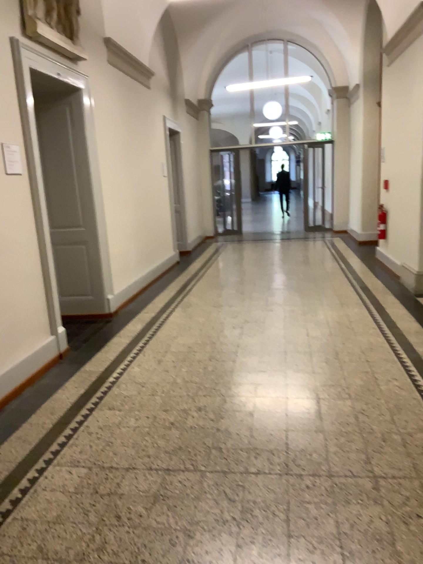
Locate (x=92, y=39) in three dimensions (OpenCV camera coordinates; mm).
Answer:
(-1183, -2375, 4660)

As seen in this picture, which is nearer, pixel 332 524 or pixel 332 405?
pixel 332 524

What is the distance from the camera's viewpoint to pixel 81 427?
9.22 ft

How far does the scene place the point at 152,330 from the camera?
15.0 feet

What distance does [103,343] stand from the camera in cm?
428

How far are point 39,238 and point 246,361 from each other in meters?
1.89

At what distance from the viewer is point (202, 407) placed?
9.77ft

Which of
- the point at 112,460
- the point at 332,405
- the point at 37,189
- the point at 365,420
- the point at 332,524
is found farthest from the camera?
the point at 37,189

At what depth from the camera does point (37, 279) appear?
3.67 meters

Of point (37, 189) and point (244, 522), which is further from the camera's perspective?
point (37, 189)

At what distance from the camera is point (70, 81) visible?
4.27 m

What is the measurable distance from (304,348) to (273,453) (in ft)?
5.04

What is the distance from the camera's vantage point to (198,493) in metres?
2.17

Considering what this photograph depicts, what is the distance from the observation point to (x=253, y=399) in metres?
3.06

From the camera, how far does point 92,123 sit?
4.77 meters

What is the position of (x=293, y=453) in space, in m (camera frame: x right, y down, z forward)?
(0.42, 0.89, 2.43)

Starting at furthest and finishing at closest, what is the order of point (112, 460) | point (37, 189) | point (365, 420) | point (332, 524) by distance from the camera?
point (37, 189), point (365, 420), point (112, 460), point (332, 524)

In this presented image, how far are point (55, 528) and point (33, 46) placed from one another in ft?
11.3

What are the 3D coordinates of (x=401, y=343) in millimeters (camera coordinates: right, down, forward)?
(1545, 519, 3869)

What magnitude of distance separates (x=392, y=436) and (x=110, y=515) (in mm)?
1497

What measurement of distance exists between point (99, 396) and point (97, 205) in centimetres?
237

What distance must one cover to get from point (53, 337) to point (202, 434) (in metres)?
1.74
